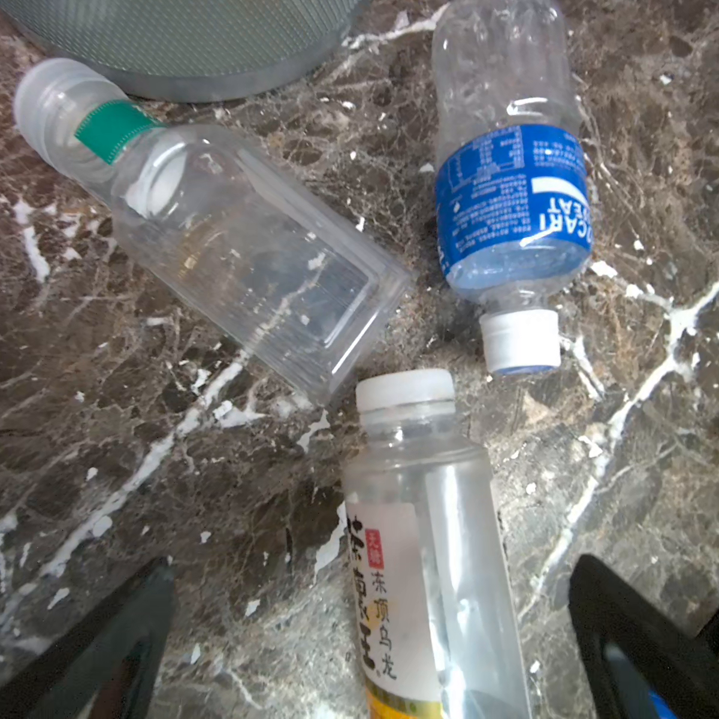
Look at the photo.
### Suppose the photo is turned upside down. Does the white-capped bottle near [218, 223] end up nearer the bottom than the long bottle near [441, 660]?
yes

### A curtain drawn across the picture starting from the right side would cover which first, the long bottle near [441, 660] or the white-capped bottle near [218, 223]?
the long bottle

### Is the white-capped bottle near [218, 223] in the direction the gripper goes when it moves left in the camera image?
yes

